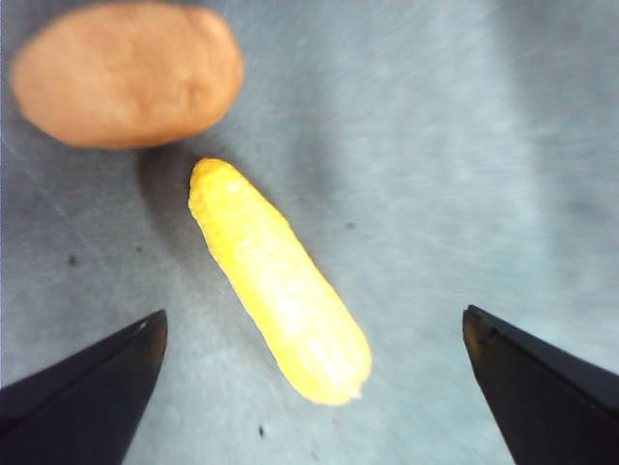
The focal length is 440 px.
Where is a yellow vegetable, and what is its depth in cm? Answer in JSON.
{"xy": [276, 277], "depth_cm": 20.2}
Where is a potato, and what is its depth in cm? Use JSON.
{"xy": [125, 74], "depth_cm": 17.2}
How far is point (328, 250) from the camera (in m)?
0.26
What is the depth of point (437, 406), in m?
0.28
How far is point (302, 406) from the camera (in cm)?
24.2
